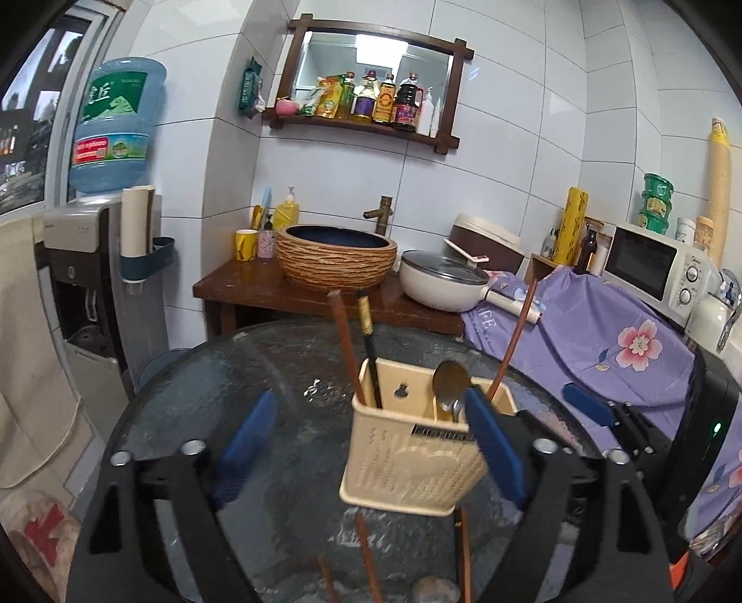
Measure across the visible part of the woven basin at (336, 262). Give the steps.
Actual span ≈ 34.7 cm
Opposite edges: (276, 254), (393, 264)
Span in the image = sqrt((393 - 276)^2 + (264 - 254)^2) = 117 px
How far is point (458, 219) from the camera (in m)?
1.008
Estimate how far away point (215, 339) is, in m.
0.502
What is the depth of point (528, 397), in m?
0.502
